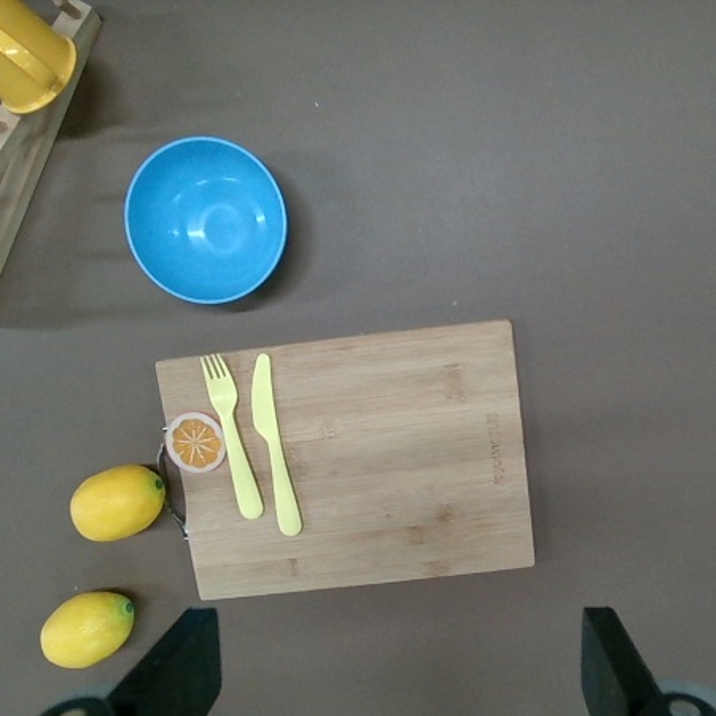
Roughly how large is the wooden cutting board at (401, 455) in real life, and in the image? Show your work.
Real span ≈ 32.4 cm
Endpoints: (181, 480), (522, 442)
Apparent span = √((522 − 181)² + (480 − 442)²) = 343 px
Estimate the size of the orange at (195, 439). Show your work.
Real span ≈ 5.6 cm
Endpoints: (195, 412), (195, 471)
Apparent span = 471 − 412 = 59 px
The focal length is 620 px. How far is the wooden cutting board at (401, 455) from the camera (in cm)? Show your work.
Depth = focal length × real span / apparent span = 620 × 32.4 / 343 = 58.6 cm
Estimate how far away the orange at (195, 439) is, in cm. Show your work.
Depth = focal length × real span / apparent span = 620 × 5.6 / 59 = 58.8 cm
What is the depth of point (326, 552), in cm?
59.6
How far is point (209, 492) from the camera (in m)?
0.585
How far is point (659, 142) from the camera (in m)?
0.548
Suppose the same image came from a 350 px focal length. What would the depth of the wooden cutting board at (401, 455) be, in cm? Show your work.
Depth = focal length × real span / apparent span = 350 × 32.4 / 343 = 33.1 cm
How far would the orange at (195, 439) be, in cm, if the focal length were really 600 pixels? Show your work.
Depth = focal length × real span / apparent span = 600 × 5.6 / 59 = 56.9 cm
